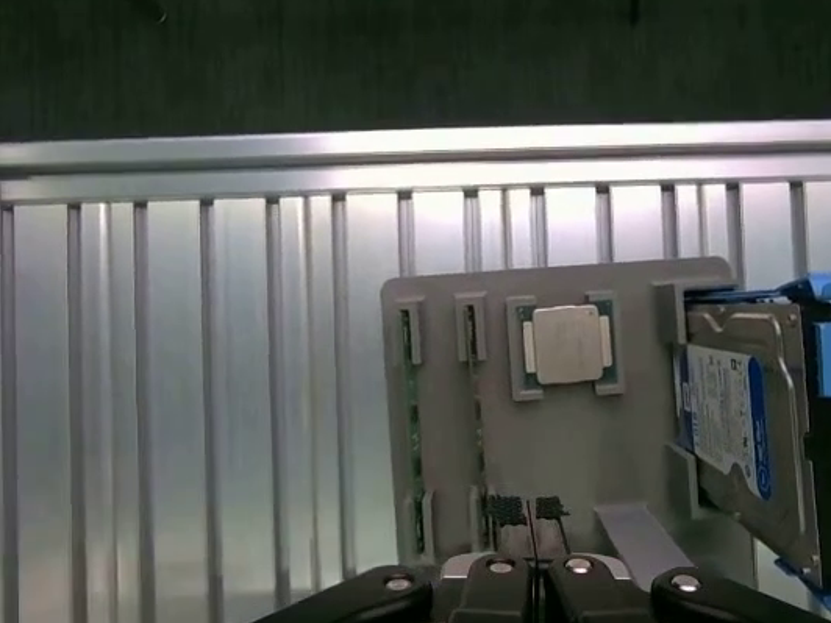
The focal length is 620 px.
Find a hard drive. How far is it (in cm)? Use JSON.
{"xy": [773, 369], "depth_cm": 23.6}
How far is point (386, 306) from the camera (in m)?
0.36
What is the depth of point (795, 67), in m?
1.28
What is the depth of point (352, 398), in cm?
36.4
